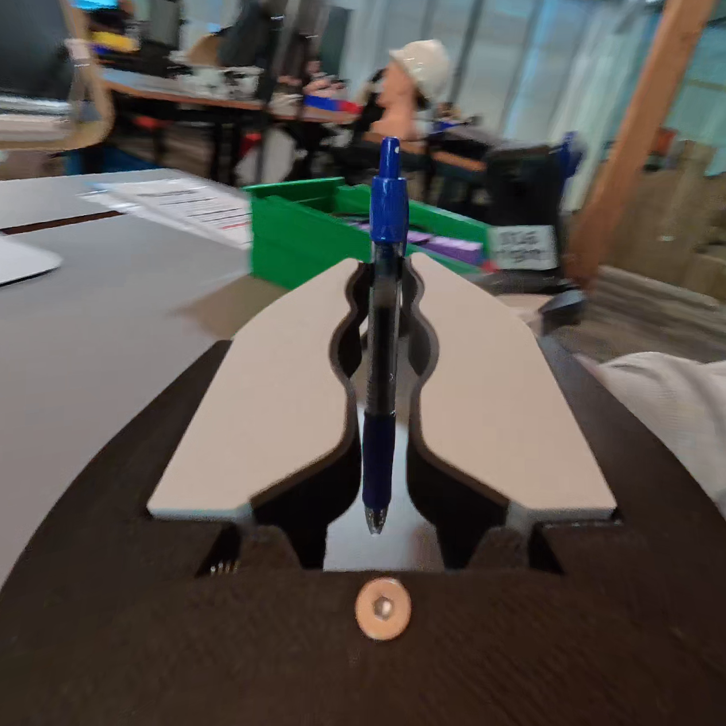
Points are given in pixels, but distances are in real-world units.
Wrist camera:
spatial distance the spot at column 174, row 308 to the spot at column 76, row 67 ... 23.5 cm
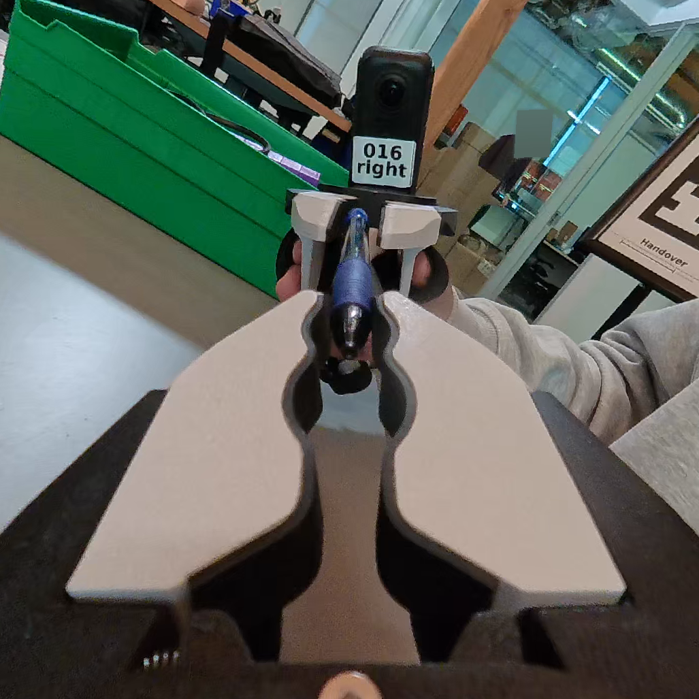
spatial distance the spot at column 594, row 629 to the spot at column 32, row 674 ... 6.0 cm
